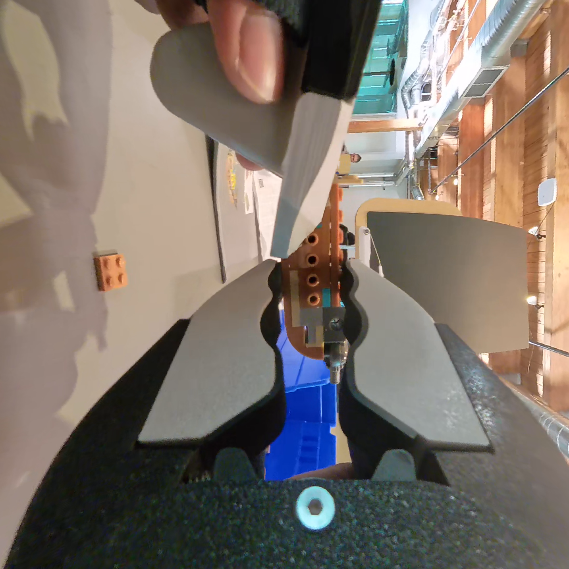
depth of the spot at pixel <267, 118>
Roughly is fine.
0.10 metres.
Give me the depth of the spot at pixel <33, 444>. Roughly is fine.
0.12 metres.
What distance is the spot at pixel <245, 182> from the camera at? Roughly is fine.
0.37 metres.
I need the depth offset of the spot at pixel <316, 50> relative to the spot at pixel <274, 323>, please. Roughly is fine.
-0.02 metres.
